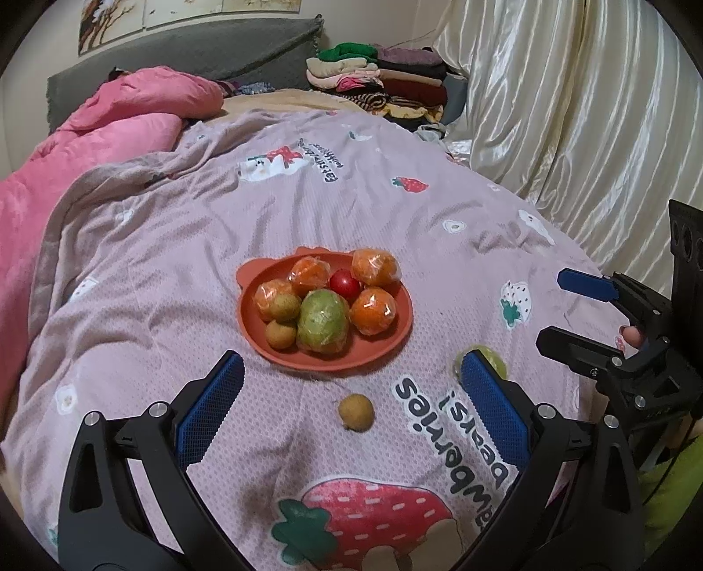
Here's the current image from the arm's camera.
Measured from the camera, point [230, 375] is 10 centimeters away.
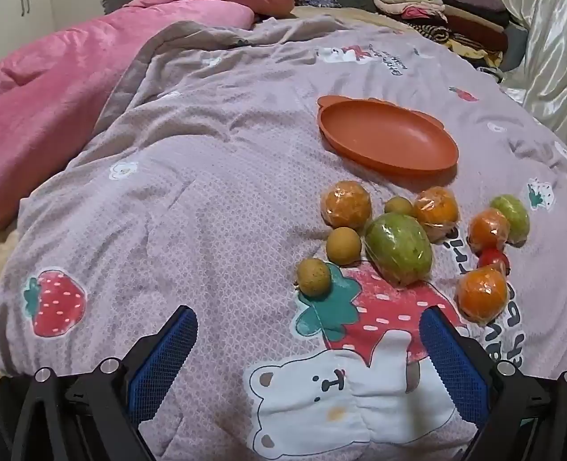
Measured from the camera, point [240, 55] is 41 centimeters away.
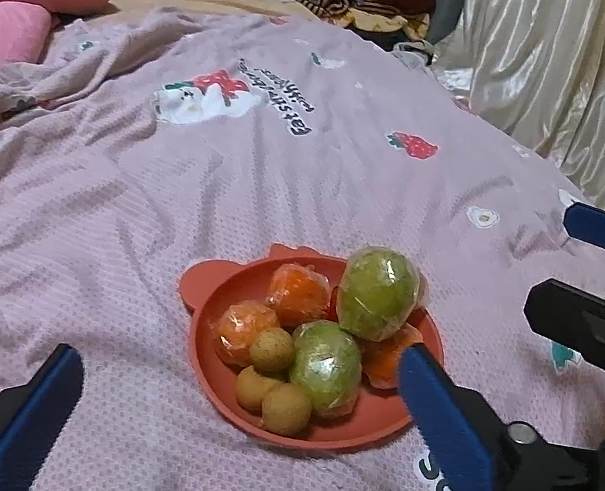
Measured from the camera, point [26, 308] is 19 centimeters away.
